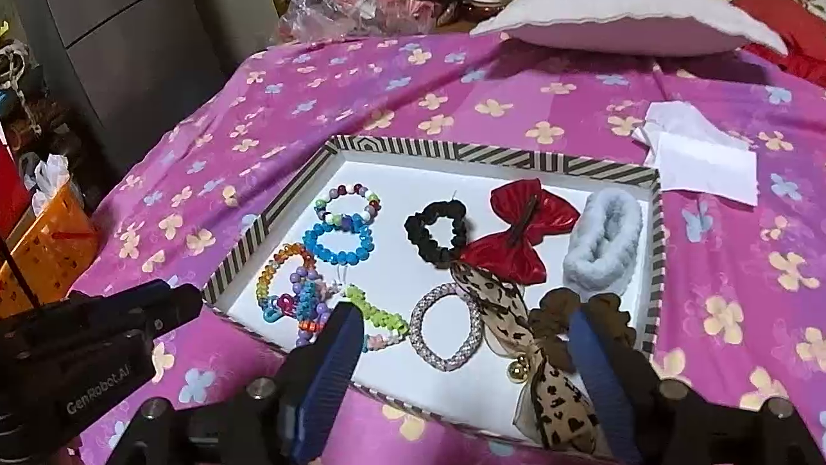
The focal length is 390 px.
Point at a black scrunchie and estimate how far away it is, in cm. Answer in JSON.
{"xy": [432, 254], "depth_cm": 30.6}
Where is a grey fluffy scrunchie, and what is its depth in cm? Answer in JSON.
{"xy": [600, 260], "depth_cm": 23.3}
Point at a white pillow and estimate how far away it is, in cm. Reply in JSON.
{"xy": [628, 13], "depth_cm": 41.0}
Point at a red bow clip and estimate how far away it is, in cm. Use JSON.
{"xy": [536, 213], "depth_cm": 30.9}
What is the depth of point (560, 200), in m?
0.317
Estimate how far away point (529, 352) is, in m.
0.222
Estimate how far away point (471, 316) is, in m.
0.266
